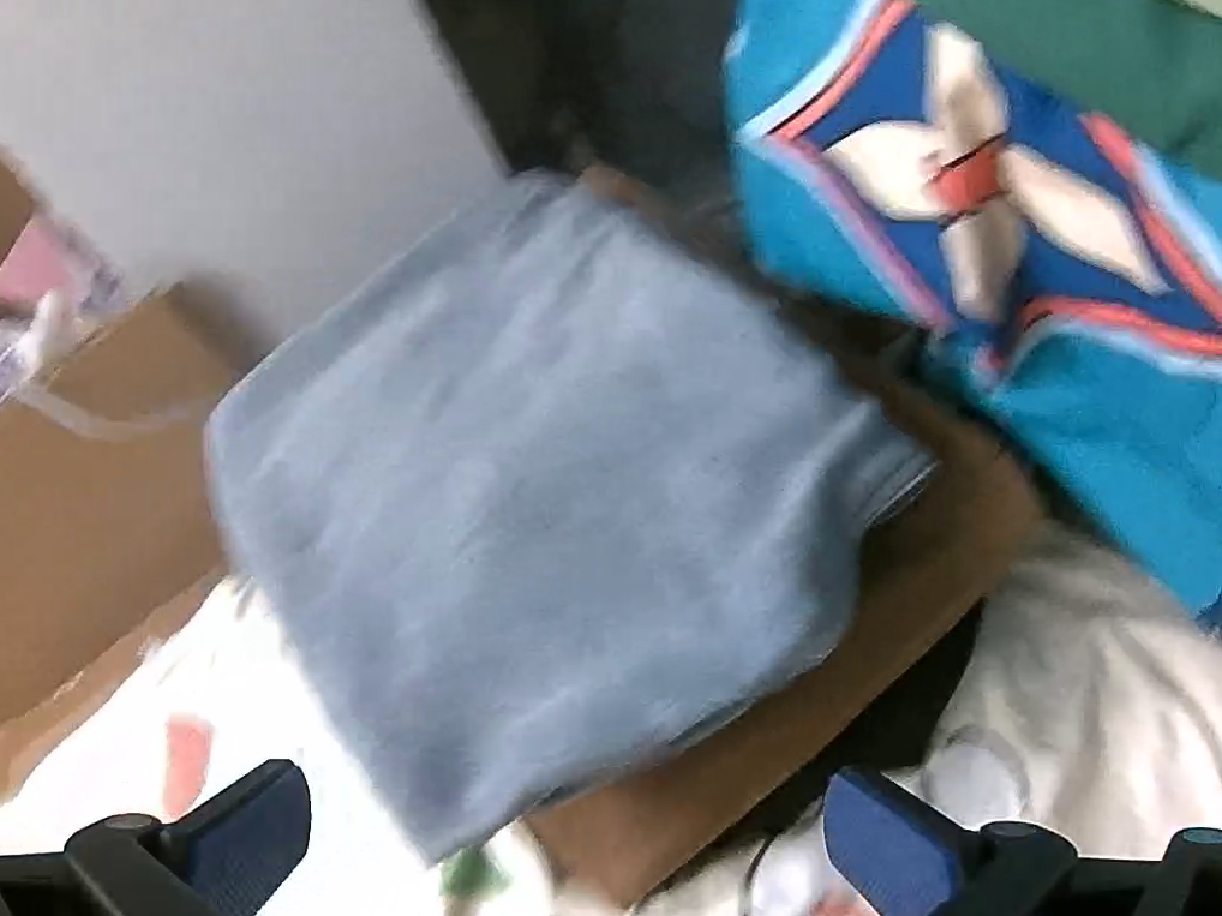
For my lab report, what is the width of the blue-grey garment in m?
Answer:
0.249
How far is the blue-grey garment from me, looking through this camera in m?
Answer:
0.356
